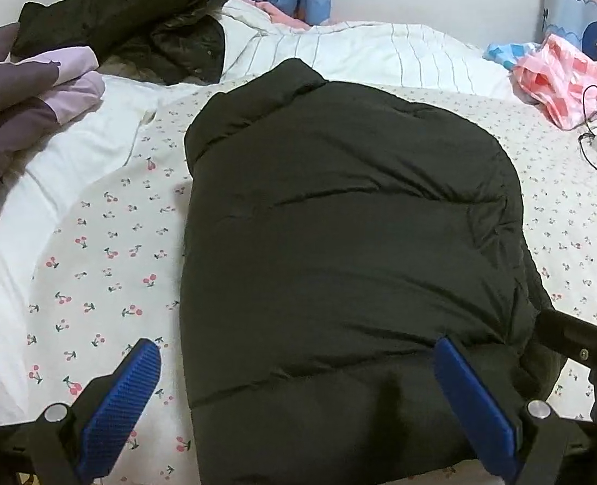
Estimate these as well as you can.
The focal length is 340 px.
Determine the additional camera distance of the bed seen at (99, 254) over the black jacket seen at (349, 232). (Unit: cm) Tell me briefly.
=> Close to 12.4 cm.
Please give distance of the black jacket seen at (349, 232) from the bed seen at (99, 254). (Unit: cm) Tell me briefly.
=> About 26.2 cm apart.
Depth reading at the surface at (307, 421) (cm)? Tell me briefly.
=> 13.0 cm or so.
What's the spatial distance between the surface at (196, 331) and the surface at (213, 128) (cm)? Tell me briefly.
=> roughly 19.8 cm
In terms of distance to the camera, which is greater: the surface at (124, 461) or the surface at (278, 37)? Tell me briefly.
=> The surface at (278, 37), it's more distant.
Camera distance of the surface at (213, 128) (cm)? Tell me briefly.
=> It's 29.4 cm away.
